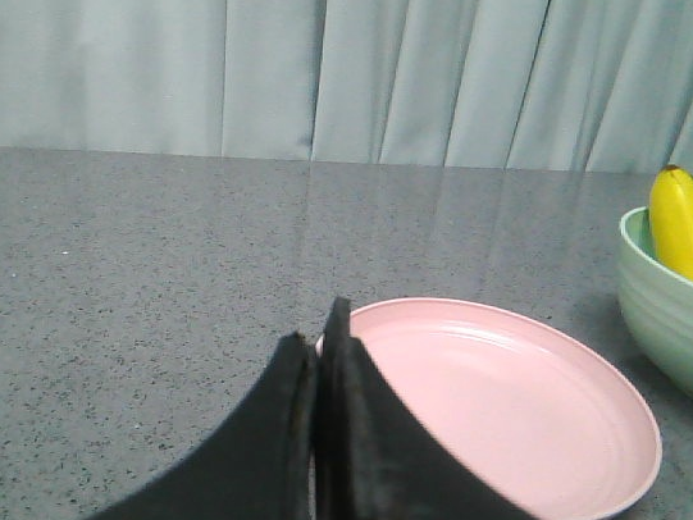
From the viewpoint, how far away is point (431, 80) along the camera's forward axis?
807 mm

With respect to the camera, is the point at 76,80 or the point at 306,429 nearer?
the point at 306,429

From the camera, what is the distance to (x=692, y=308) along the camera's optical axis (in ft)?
1.203

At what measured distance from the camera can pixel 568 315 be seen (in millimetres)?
513

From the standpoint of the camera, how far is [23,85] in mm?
691

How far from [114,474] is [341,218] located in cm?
38.2

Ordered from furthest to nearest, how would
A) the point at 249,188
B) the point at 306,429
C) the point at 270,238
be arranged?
the point at 249,188, the point at 270,238, the point at 306,429

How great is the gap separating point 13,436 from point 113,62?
1.658ft

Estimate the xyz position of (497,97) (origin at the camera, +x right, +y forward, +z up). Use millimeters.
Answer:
(201, 840, 216)

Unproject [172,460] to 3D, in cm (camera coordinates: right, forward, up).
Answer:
(-8.8, 32.2, -10.2)

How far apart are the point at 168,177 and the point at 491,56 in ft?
1.433

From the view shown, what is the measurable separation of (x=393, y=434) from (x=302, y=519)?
0.64 inches

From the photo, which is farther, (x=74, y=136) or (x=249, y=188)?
(x=74, y=136)

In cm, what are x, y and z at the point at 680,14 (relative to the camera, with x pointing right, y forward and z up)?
(44.2, 84.1, 32.5)

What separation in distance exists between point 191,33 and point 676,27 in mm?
636

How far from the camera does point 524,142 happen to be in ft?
2.895

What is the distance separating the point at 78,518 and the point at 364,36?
62.2cm

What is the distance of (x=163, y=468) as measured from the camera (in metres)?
0.317

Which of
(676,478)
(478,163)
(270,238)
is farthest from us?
(478,163)

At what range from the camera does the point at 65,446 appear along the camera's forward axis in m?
0.322

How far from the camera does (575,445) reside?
363 mm

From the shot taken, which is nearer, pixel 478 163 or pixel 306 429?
pixel 306 429

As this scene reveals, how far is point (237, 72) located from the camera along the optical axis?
0.738 metres
